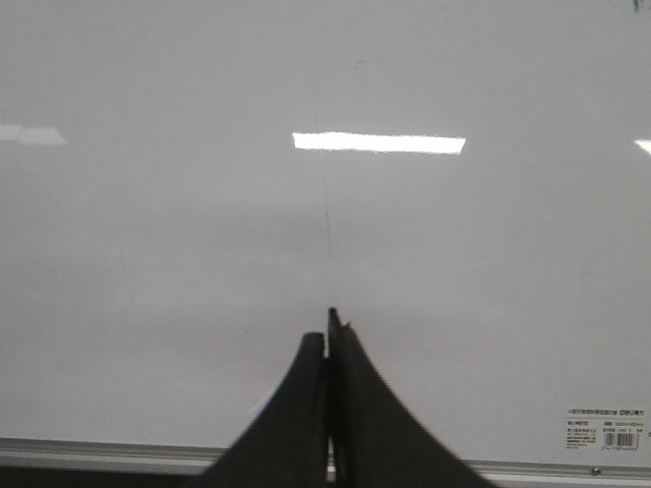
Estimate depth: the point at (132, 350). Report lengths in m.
0.326
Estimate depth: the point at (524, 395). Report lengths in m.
0.325
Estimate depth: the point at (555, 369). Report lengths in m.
0.322
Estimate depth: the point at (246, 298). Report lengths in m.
0.317
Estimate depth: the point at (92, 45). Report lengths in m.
0.302
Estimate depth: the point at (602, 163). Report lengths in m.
0.302
